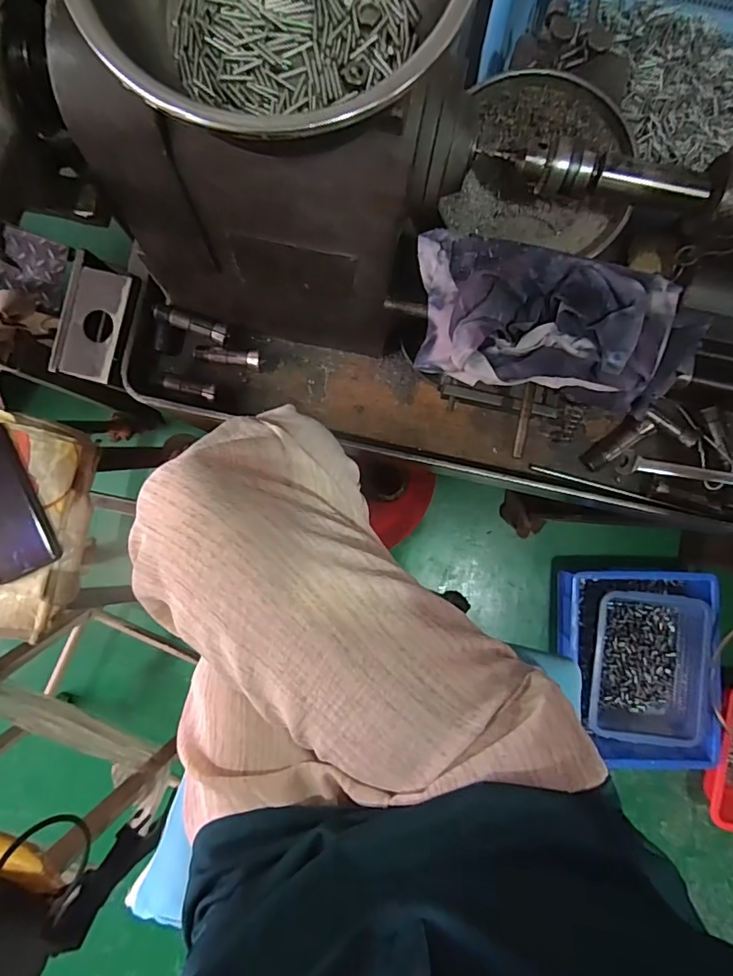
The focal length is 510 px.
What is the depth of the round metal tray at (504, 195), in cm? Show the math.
Opposite edges: (437, 207), (632, 207)
Physical span ~ 14.4 cm
Apparent span = 632 - 437 = 195 px
Distance = focal length * physical span / apparent span = 510 * 14.4 / 195 = 37.7 cm
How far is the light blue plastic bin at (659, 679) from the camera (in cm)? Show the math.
Opposite edges: (651, 593), (651, 745)
Physical span ~ 33.8 cm
Apparent span = 745 - 593 = 152 px
Distance = focal length * physical span / apparent span = 510 * 33.8 / 152 = 113.4 cm
